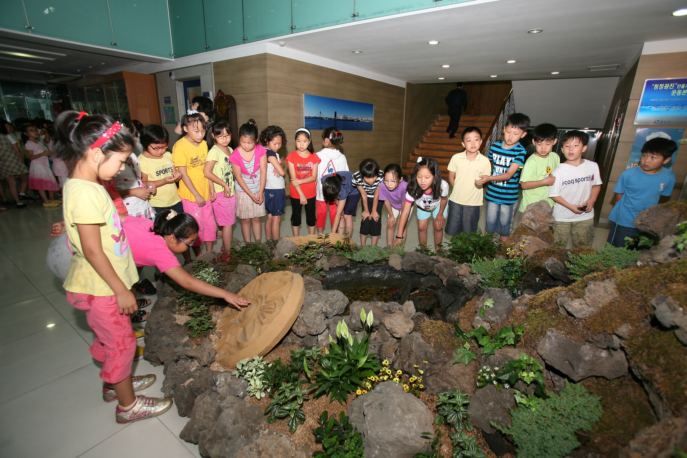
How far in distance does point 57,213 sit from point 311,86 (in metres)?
5.71

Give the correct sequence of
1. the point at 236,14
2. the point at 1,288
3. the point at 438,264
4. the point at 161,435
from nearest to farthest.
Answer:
the point at 161,435 → the point at 438,264 → the point at 1,288 → the point at 236,14

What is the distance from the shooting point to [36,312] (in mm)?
3100

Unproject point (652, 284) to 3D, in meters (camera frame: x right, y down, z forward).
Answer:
(1.52, 0.27, 1.51)

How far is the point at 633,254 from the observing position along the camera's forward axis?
2108 millimetres

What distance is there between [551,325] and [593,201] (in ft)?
6.92

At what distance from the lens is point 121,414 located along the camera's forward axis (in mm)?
1951

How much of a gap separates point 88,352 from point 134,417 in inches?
39.5

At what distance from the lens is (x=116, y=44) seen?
644 cm

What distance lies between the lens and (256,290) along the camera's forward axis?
2524mm

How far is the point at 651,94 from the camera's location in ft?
16.7

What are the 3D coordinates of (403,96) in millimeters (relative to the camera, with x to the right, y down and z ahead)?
(1885, -4152, 9740)

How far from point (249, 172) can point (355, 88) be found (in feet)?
16.8

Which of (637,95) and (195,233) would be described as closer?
(195,233)

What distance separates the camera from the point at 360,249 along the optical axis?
3.43 m

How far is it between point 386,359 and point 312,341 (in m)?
0.56

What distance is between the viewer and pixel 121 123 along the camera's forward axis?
6.52ft

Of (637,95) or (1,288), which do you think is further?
(637,95)

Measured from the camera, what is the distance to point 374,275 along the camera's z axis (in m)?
3.22

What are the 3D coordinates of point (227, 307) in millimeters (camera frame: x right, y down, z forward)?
(-968, 661, 2627)

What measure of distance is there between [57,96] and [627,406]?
16.1m

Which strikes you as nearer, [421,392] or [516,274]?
[421,392]

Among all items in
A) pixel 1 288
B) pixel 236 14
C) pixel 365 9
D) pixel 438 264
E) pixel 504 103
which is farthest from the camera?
pixel 504 103
